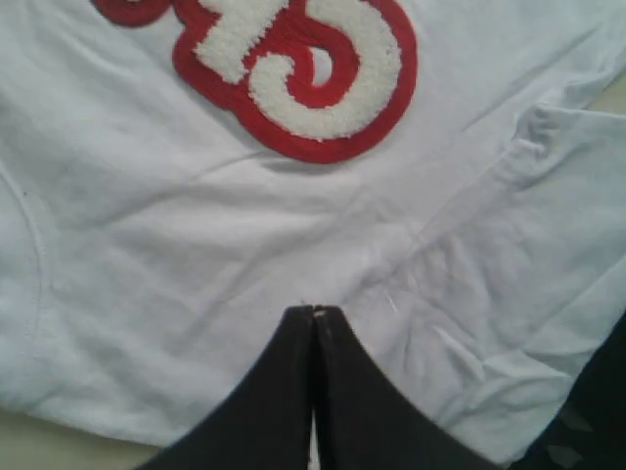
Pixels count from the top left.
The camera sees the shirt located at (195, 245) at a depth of 22.2 centimeters.
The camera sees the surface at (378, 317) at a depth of 23.5 centimeters.
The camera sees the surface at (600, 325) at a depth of 25.2 centimeters.
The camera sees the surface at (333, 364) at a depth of 8.8 centimeters.
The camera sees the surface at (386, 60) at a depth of 22.3 centimeters.
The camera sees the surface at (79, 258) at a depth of 21.8 centimeters.
